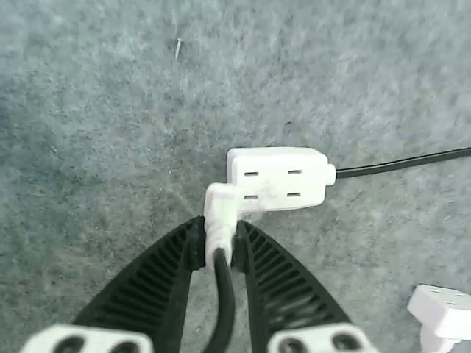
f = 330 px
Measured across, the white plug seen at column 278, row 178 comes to thirty-two millimetres.
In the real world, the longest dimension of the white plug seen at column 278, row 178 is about fifty-six millimetres.
